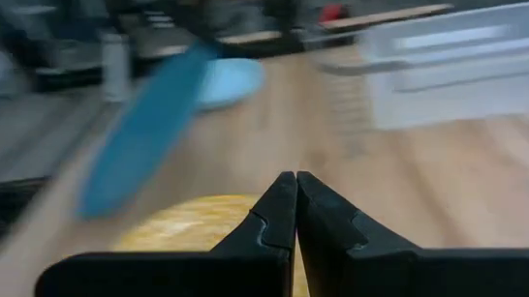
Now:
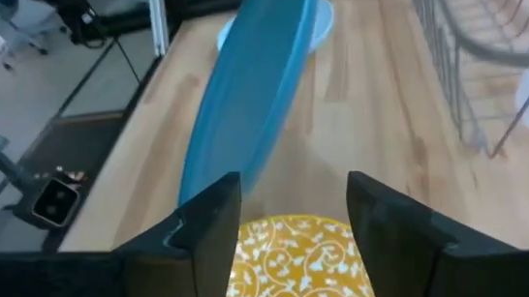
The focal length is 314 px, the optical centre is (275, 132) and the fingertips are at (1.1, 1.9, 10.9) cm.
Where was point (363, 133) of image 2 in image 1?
[279, 149]
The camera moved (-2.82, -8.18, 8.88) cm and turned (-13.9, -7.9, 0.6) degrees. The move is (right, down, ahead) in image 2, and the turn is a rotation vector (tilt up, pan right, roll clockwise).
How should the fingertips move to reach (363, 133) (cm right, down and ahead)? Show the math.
Same point in image 1: (279, 149)
Lens distortion: small
With the camera's turn undone = (279, 149) rotated by (13.9, 7.9, -0.6) degrees = (323, 71)
Shift in y = 71 − 133 = -62 px
Pixels from centre = 71 − 132 = -61 px
Depth = (focal length × move down − pixels from centre × move ahead) ÷ shift = (314 × (-8.18) − (-61) × 8.88) ÷ (-62) = (-2568.52 − (-541.68)) ÷ (-62) = -2026.84 ÷ (-62) = 32.7 cm
Right of the camera = (x − centre x) × depth ÷ focal length = (363 − 275) × 32.7 ÷ 314 = 9.2 cm
Down from the camera = (y − centre y) × depth ÷ focal length = (133 − 132) × 32.7 ÷ 314 = 0.1 cm
Offset = (right, down, depth) − fingertips = (9.2, 0.1, 32.7) − (1.1, 1.9, 10.9) = (8.1, -1.8, 21.8) cm
Would the fingertips close on that exact spot? no
